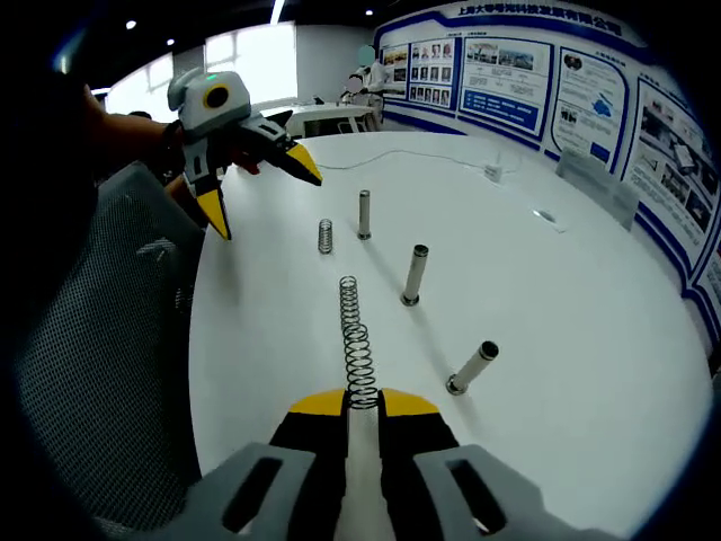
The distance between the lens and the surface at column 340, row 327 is 19.4 cm.
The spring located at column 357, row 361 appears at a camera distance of 17.1 cm.
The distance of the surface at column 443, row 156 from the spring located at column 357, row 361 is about 61.4 cm.
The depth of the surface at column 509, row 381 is 15.5 cm.
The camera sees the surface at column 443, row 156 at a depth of 57.6 cm.
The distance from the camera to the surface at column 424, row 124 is 284.5 cm.
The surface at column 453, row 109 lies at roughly 223.5 cm from the camera.
